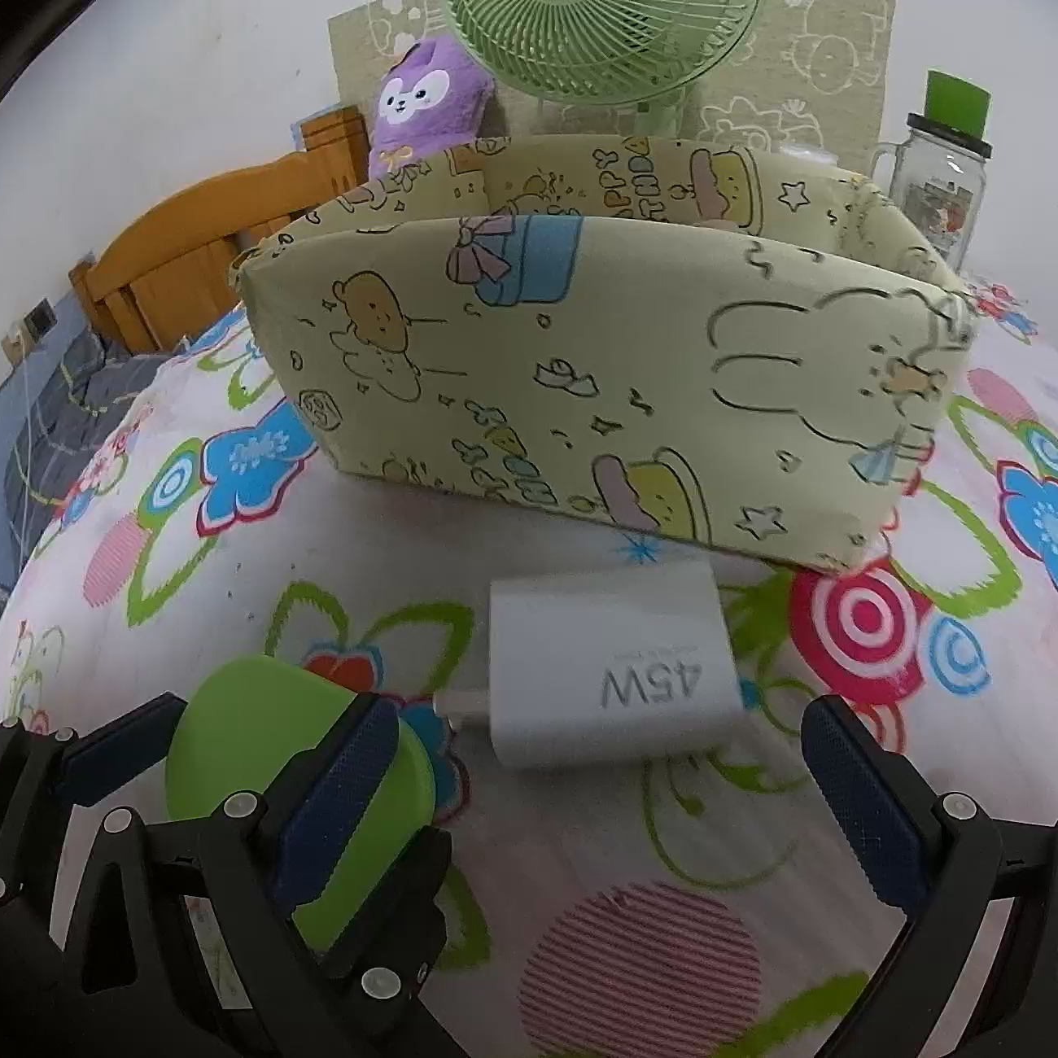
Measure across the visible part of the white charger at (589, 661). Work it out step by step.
Real size ~ 4.5 cm
Edge pixels: (579, 573), (601, 762)
Apparent size = sqrt((601 - 579)**2 + (762 - 573)**2) = 190 px
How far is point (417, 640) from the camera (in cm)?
14.1
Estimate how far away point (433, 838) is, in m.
0.099
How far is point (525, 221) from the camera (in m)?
0.081
